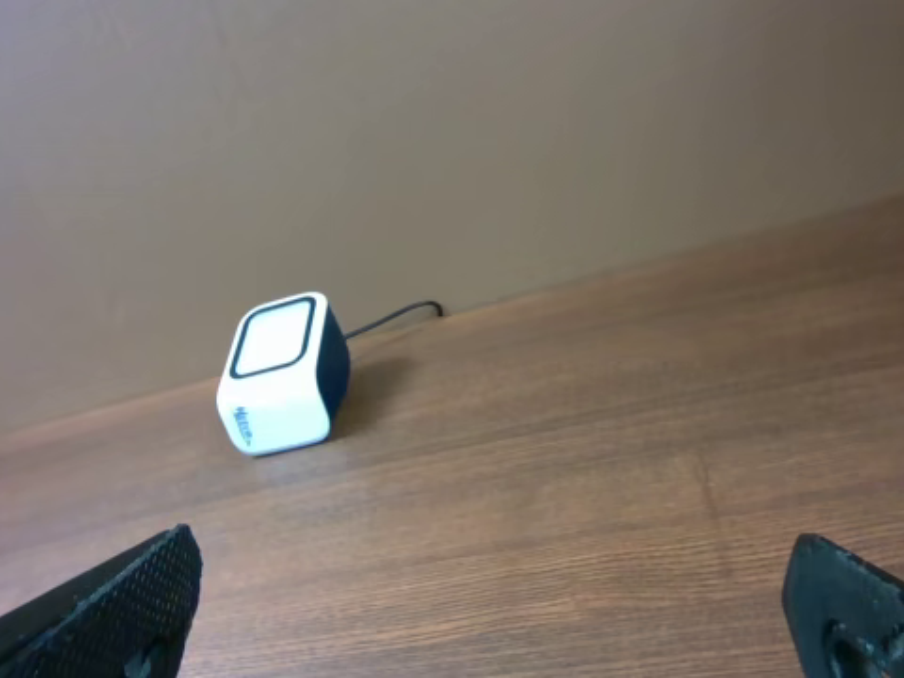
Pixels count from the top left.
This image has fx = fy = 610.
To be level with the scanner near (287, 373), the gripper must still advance 35.0 cm.
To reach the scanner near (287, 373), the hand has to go left.
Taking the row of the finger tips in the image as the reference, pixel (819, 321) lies above it.
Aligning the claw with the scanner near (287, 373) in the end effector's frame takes 16.2 cm to the left and 15.3 cm down.
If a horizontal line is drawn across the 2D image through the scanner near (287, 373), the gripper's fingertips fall below it.
